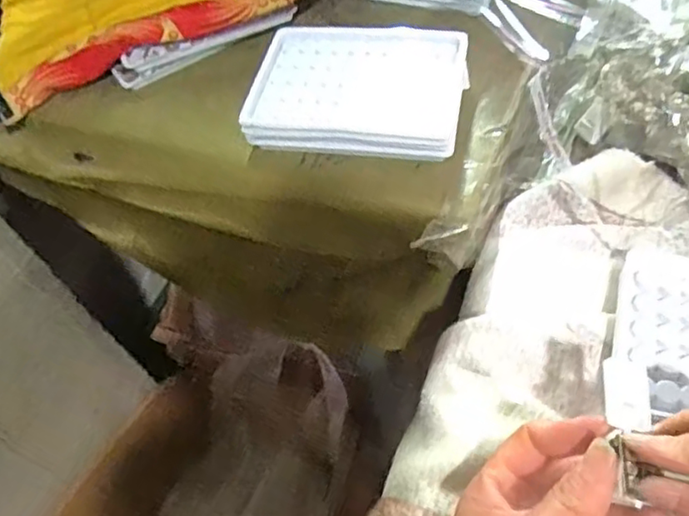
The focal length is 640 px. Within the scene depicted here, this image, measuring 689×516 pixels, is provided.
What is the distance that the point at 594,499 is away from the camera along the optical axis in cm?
23.7

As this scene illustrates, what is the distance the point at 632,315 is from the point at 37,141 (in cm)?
42.6

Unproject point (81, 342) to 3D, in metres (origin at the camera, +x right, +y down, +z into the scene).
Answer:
(-0.301, 0.097, 0.776)

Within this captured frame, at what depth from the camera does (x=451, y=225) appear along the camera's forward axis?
36.9 centimetres

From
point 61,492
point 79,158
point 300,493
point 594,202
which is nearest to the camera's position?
point 594,202

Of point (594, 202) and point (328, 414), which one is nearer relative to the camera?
point (594, 202)

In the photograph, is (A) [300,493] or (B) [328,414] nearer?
(B) [328,414]

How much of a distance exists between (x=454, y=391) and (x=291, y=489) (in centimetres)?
60.3

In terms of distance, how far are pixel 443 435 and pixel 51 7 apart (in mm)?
458

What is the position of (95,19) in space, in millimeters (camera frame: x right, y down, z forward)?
(-182, -176, 488)

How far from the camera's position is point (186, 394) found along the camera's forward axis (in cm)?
89.0

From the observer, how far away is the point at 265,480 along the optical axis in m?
0.896

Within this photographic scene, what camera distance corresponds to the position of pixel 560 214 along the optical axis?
391mm

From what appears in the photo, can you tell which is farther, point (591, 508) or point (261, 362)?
point (261, 362)

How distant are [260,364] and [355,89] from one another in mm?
511

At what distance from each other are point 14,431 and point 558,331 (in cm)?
63.0

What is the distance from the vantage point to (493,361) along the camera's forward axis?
13.30 inches

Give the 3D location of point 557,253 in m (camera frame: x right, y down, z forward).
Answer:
(0.129, -0.003, 0.377)

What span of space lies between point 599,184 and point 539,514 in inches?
8.90

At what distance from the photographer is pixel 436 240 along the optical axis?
0.366 m

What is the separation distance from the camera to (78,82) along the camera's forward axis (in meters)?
0.496

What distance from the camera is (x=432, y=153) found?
1.271 feet

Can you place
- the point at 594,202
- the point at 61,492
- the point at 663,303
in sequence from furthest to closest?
the point at 61,492 > the point at 594,202 > the point at 663,303
